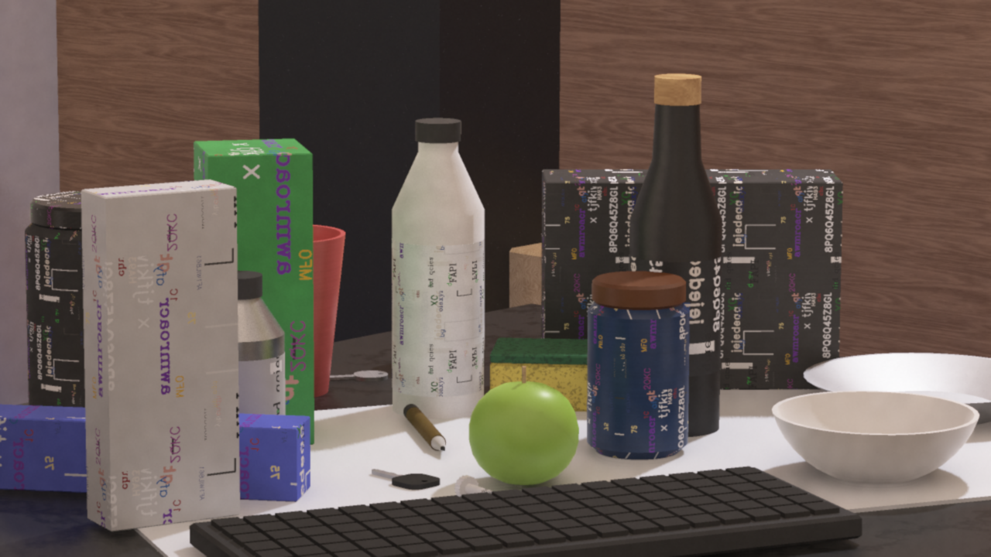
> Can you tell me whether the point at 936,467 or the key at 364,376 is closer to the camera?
Pretty sure it's the point at 936,467.
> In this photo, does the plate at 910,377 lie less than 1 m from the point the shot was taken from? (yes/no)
no
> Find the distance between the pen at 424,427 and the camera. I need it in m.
I'd say 2.11 m.
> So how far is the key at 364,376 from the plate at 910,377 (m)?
I'd say 0.38 m.
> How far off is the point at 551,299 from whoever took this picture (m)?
It's about 2.26 m away.
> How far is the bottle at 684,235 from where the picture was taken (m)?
The depth is 2.10 m.
